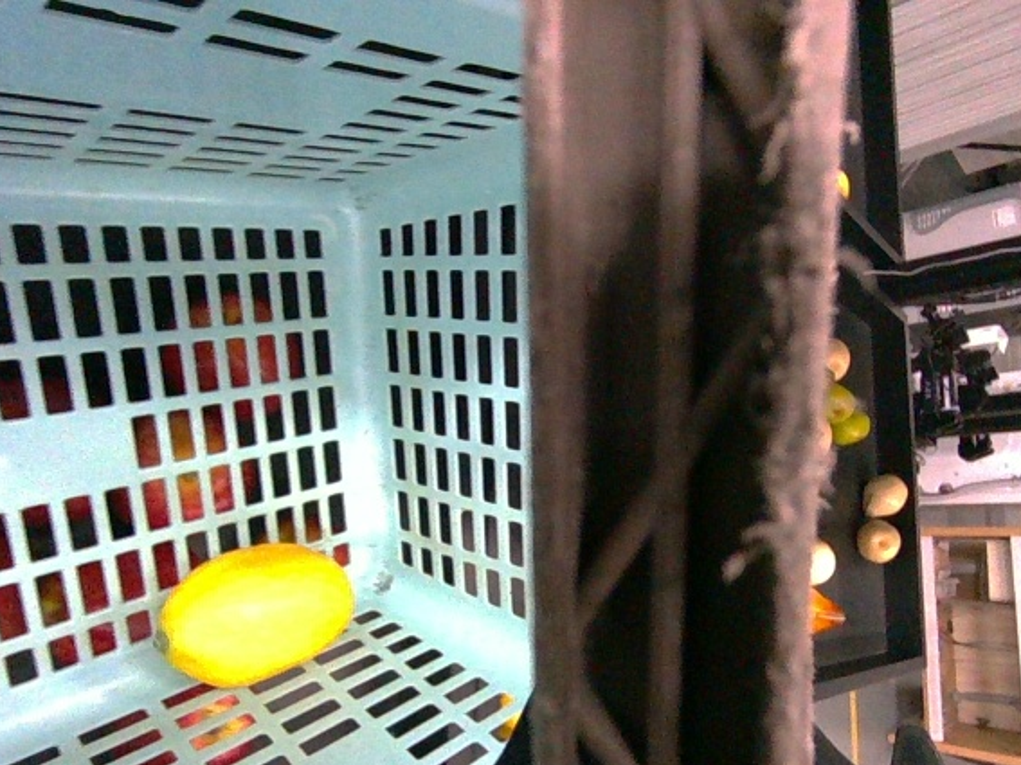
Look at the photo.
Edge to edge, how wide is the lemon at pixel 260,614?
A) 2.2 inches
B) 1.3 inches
A

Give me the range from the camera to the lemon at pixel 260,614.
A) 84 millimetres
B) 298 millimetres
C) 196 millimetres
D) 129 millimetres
B

